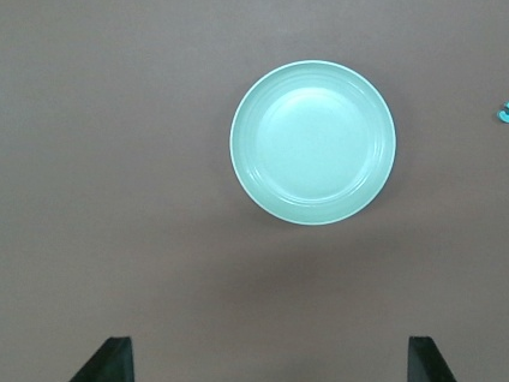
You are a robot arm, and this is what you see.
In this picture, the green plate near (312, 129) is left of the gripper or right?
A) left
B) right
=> B
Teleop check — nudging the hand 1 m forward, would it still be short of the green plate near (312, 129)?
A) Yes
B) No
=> B
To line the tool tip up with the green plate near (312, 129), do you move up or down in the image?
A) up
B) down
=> A
